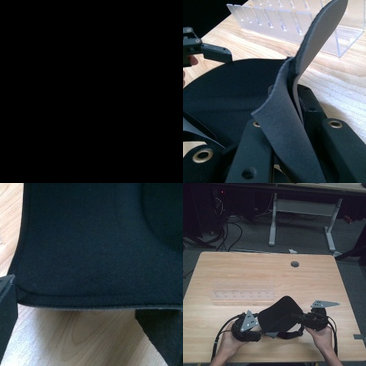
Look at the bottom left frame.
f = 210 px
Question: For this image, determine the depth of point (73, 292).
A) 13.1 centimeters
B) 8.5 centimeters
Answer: A)

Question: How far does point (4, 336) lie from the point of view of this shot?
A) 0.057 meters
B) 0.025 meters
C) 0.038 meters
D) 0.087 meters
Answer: D)

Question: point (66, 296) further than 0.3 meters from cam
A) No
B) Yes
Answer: A)

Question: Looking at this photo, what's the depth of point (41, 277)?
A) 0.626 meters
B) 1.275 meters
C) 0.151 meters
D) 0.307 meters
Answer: C)

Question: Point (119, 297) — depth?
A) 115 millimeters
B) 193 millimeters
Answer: A)

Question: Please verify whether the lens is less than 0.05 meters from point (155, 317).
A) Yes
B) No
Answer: B)

